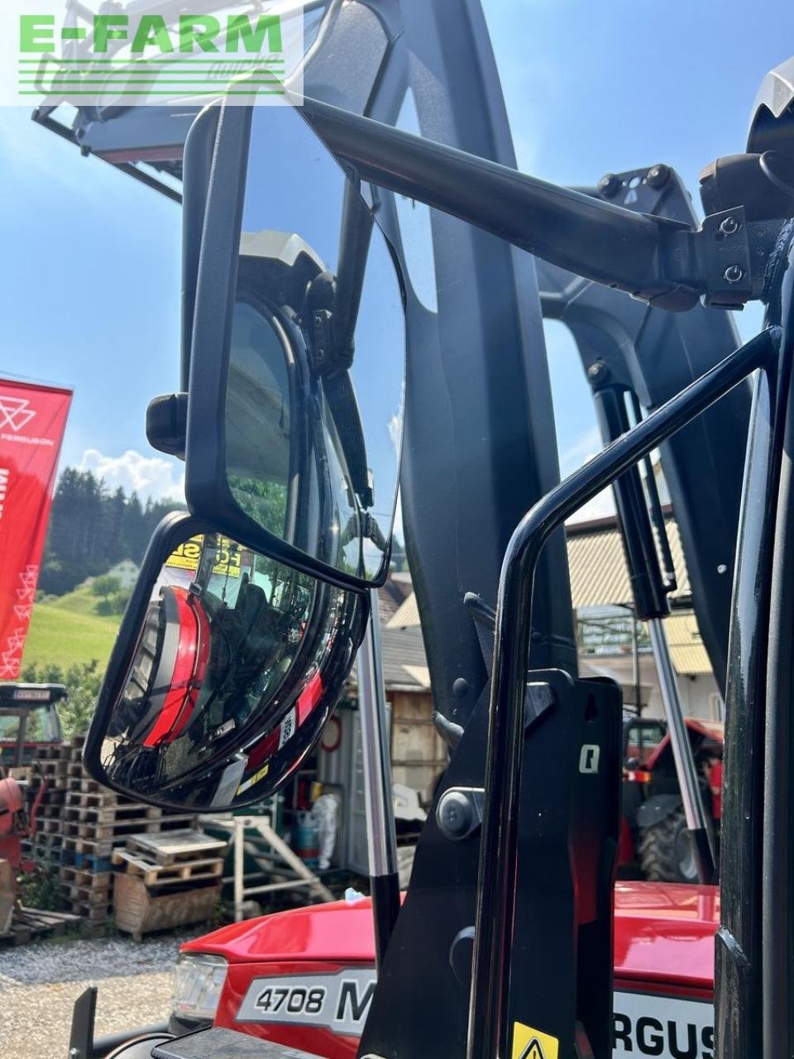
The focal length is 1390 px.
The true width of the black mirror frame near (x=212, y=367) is 163 mm.
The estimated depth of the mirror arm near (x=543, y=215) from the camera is 1110 mm.
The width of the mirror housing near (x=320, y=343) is 173 mm.
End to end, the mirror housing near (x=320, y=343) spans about 380 mm.
